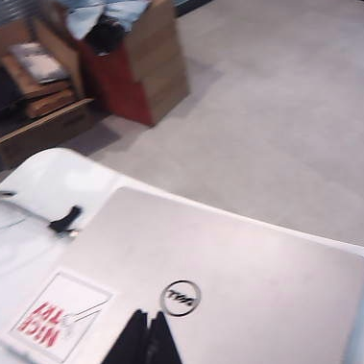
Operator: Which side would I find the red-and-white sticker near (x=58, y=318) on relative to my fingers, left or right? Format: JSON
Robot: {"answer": "left"}
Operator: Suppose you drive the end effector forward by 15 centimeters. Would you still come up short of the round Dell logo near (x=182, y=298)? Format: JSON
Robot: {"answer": true}
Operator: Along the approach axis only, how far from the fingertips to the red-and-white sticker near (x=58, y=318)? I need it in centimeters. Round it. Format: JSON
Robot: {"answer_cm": 24}
